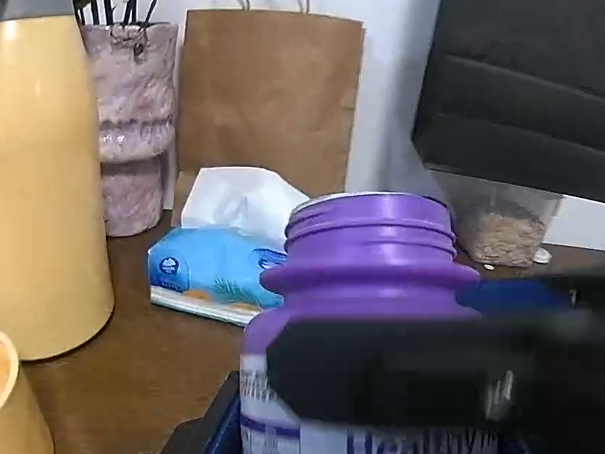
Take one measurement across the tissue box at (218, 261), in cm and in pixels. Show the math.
Physical span ≈ 7.7 cm
Edges: (205, 316), (226, 229)
Apparent span = √((226 − 205)² + (316 − 229)²) = 89 px
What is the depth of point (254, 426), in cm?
8.4
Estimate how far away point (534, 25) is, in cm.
40.1
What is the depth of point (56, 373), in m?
0.27
